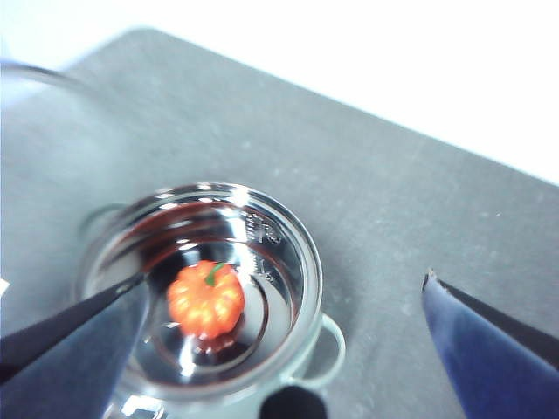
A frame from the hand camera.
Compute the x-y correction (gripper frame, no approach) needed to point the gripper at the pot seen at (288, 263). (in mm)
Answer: You'd move 3 millimetres to the right and 144 millimetres down.
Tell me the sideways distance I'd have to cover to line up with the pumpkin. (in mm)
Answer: I'd say 81 millimetres to the left.
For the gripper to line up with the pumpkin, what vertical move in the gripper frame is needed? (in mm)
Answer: Offset is 159 millimetres down.
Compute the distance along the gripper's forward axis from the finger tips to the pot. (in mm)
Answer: Looks like 271 millimetres.
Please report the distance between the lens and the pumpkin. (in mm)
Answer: 399 millimetres, roughly.
